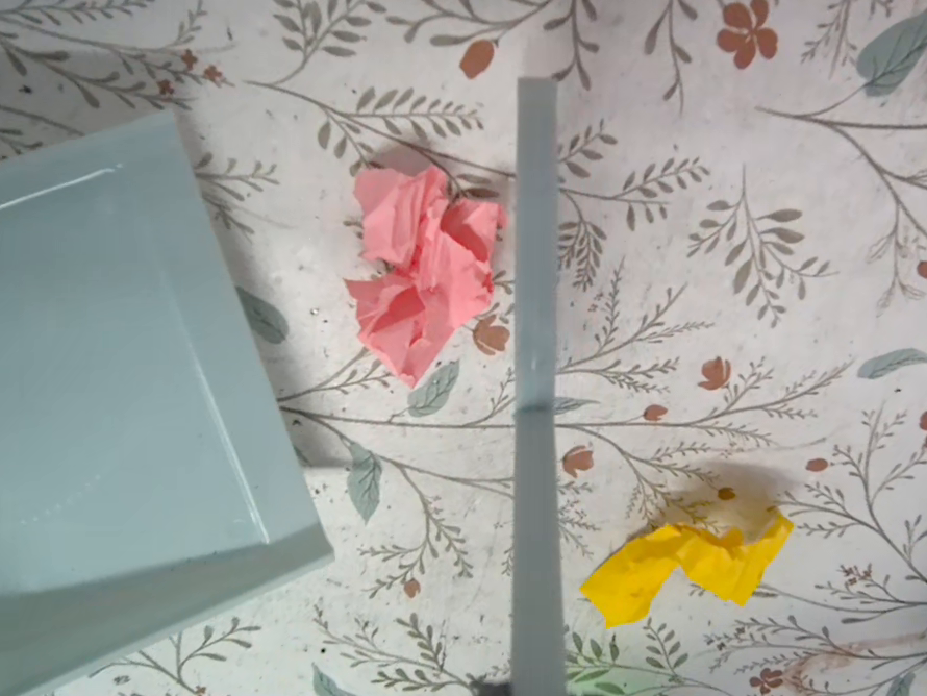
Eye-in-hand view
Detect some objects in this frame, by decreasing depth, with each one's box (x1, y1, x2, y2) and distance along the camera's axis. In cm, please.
1. yellow crumpled paper: [581, 509, 794, 628]; 26.8 cm
2. pink crumpled paper: [346, 168, 505, 387]; 20.9 cm

